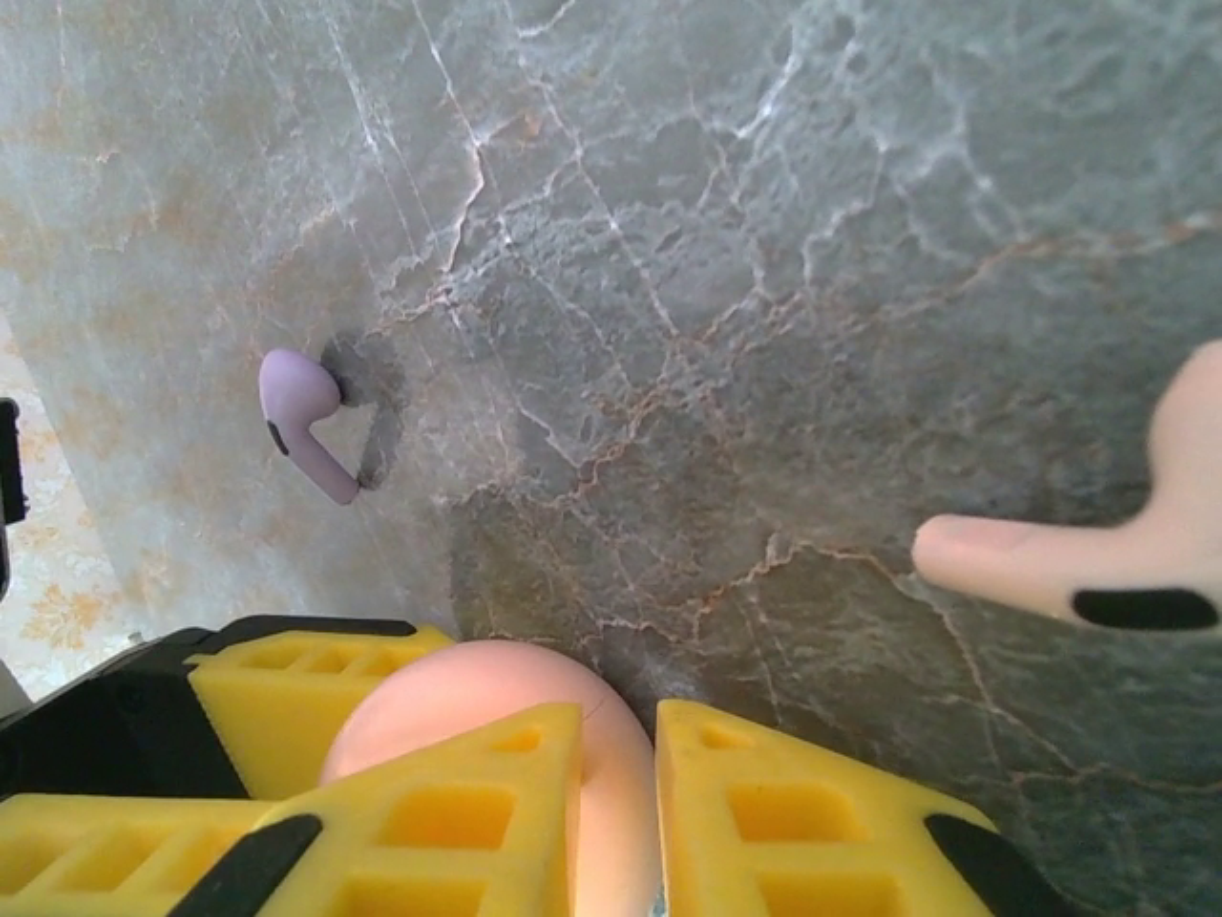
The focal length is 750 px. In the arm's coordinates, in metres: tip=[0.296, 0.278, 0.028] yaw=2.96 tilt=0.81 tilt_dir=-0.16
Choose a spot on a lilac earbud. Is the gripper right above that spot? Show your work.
Lilac earbud: pixel (298, 392)
Where the gripper would land: (679, 689)
Error right in the image ~ -0.082 m
Error up in the image ~ 0.022 m
Image right, in the arm's axes = (cos(yaw), sin(yaw)) = (cos(2.96), sin(2.96)) = (-0.984, 0.181)
Image up, in the arm's axes = (-sin(yaw), cos(yaw)) = (-0.181, -0.984)
Move = error right * image right + error up * image up = -0.082 * (-0.984, 0.181) + 0.022 * (-0.181, -0.984) = (0.077, -0.036) m
Target = tip + move = (0.296, 0.278) + (0.077, -0.036) = (0.373, 0.242) m
Length of the move = sqrt(0.077**2 + (-0.036)**2) = 0.085 m
Lined up (within 0.02 m)? 0.085 >= 0.02, so no
